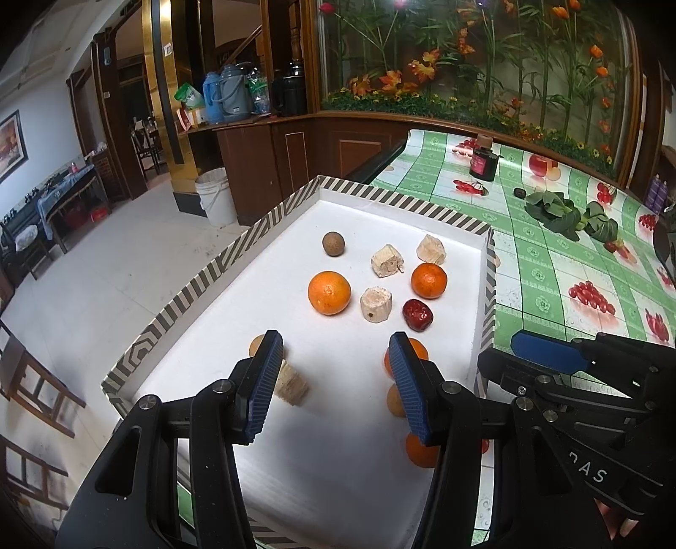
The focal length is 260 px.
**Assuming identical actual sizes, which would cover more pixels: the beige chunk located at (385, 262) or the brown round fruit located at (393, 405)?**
the brown round fruit

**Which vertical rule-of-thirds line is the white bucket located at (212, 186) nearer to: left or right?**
left

